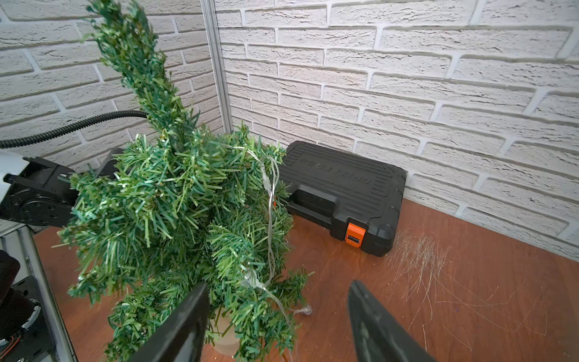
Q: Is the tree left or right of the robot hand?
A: Left.
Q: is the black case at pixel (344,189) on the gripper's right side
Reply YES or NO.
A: YES.
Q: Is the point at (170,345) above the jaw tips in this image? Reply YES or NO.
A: NO.
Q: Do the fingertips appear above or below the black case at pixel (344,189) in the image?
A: Below.
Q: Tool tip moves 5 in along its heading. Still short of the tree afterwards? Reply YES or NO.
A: NO.
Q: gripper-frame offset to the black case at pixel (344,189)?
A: 6.3 in right, 6.4 in down and 15.0 in forward.
